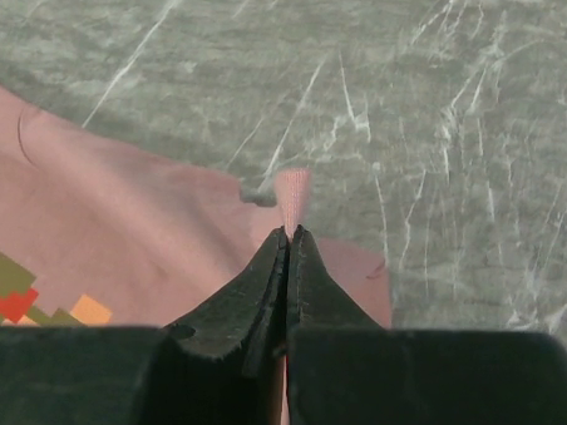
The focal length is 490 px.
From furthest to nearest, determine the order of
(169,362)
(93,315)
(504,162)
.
(504,162) > (93,315) > (169,362)

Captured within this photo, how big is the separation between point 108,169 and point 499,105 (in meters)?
0.26

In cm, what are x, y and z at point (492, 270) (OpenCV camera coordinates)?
(13.1, 3.6, 30.6)

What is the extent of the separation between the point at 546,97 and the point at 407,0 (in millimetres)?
120

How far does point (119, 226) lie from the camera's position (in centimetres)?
29.4

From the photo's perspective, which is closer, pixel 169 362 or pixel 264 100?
pixel 169 362

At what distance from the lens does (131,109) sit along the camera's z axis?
319 mm

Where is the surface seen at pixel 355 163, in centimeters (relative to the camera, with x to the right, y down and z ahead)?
(4.7, -3.2, 31.7)

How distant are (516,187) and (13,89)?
1.092 ft

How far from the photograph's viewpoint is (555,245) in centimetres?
31.0

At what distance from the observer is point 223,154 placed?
1.034 ft

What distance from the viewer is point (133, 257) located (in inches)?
11.84

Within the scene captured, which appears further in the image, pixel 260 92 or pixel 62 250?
pixel 260 92

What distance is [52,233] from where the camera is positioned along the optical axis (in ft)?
0.99

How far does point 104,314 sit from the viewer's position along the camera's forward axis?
0.958 feet

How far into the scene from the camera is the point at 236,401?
54mm

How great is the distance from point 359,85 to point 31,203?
8.65 inches

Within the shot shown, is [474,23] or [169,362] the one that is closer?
[169,362]

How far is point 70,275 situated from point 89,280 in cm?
1.1

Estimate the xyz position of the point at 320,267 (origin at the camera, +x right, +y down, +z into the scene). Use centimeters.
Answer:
(0.8, 1.2, 11.2)

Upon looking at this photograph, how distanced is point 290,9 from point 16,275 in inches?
9.56

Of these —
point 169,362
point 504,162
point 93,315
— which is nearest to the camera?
point 169,362

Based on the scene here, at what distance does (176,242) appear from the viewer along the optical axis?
28.3cm
